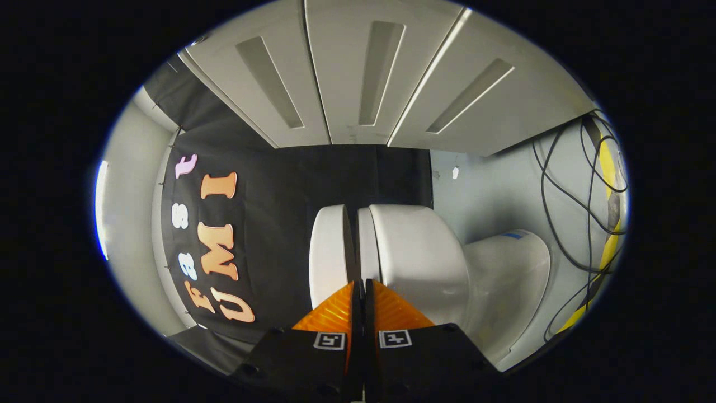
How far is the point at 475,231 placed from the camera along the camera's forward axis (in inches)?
22.33

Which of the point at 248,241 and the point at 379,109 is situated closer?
the point at 379,109

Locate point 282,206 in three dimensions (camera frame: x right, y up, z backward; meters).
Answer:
(-0.409, 0.015, -0.863)

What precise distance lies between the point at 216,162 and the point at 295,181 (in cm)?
62.0

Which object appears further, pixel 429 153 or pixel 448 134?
pixel 429 153

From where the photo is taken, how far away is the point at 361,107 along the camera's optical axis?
0.746 feet

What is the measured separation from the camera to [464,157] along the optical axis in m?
0.597

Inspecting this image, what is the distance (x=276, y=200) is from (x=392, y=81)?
2.822 feet

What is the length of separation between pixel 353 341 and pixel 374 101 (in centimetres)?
28.5

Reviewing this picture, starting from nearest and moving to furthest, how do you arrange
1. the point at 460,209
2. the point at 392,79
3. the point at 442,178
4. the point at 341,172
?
1. the point at 392,79
2. the point at 460,209
3. the point at 442,178
4. the point at 341,172

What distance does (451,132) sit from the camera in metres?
0.287

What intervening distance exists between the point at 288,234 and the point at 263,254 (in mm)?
200

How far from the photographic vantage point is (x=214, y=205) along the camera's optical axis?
2.732ft

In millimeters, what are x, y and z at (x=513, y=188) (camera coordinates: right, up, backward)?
(399, 63, -366)

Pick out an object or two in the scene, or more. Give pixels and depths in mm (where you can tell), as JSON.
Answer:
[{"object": "tank", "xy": [512, 268]}, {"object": "bowl", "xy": [417, 263]}, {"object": "yellow strip", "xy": [607, 162]}, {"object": "grey wall", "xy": [492, 190], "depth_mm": 463}, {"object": "seat", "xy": [367, 240]}]

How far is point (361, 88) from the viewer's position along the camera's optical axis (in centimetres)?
17.7

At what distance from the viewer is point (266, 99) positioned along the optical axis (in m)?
0.172

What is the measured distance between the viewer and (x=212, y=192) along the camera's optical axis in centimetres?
84.1
